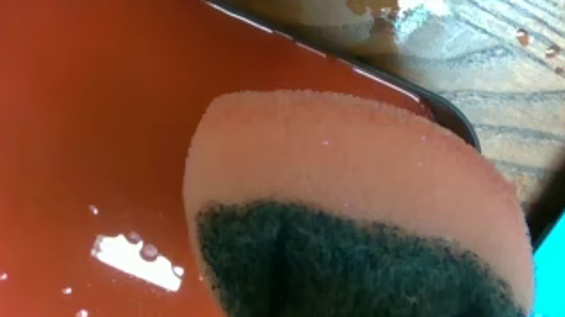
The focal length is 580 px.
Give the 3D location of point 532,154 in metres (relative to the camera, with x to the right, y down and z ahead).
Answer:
(0.092, -0.002, 0.207)

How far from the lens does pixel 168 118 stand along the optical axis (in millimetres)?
211

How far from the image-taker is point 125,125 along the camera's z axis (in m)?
0.213

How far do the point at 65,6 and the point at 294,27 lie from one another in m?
0.078

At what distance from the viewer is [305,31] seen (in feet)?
0.653

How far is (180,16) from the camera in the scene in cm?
19.7

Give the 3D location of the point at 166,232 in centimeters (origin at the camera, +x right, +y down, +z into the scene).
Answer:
(-4.5, 2.9, 22.8)

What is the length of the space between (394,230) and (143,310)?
19.6cm

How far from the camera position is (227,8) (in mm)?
193

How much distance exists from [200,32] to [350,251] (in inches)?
5.75

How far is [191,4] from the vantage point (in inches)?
7.70

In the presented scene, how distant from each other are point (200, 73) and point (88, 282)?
0.101 metres

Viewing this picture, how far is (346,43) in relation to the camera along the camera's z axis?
0.199 meters

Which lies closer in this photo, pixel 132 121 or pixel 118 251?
pixel 132 121

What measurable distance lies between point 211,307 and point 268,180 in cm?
18.0

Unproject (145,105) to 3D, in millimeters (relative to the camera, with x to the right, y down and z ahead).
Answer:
(-49, -19, 210)

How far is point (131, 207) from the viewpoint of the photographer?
0.739 feet

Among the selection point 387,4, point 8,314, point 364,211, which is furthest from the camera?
point 8,314

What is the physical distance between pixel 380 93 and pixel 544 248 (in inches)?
3.32

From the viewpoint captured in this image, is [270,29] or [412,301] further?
[270,29]

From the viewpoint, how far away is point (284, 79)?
202 mm

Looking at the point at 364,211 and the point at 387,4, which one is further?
the point at 387,4

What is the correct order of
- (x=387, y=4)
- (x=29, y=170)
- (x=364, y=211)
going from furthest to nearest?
(x=29, y=170), (x=387, y=4), (x=364, y=211)
